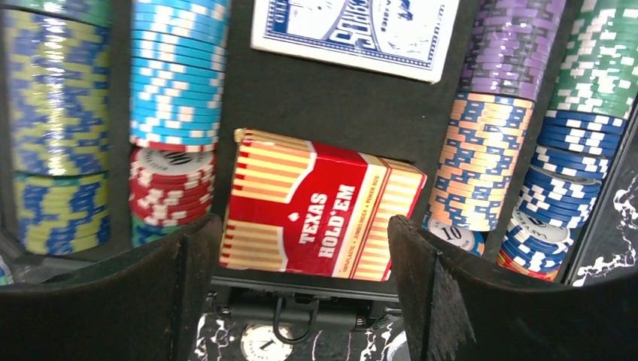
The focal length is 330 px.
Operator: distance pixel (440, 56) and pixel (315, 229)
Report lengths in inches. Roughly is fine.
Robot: about 4 inches
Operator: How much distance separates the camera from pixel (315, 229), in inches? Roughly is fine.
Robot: about 6 inches
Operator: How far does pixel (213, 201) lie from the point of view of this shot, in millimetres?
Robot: about 169 millimetres
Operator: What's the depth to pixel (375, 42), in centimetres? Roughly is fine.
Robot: about 15 centimetres
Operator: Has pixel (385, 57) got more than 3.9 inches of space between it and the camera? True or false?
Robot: true
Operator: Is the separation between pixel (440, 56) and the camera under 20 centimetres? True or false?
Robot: true
